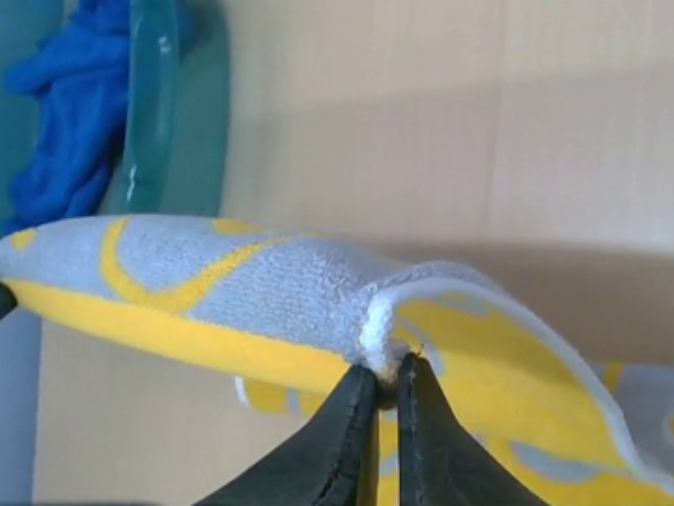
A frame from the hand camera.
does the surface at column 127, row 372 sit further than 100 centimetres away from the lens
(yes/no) No.
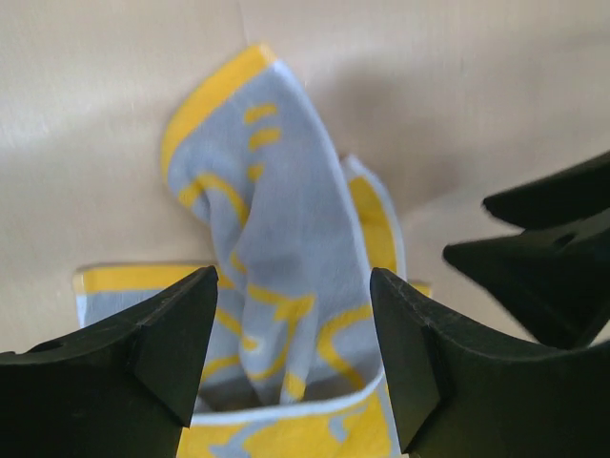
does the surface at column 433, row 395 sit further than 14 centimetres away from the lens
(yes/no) No.
